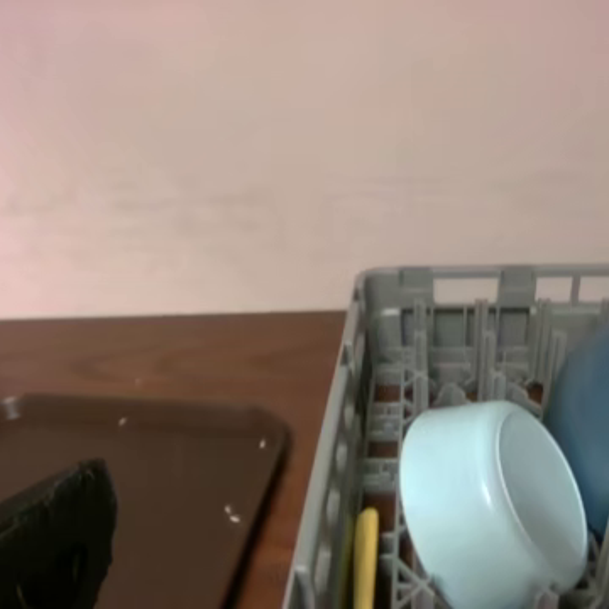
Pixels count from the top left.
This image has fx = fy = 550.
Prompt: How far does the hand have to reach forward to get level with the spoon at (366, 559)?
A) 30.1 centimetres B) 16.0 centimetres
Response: B

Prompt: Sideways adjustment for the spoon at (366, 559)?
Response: 0.6 centimetres to the left

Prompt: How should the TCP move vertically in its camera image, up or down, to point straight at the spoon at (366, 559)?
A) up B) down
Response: B

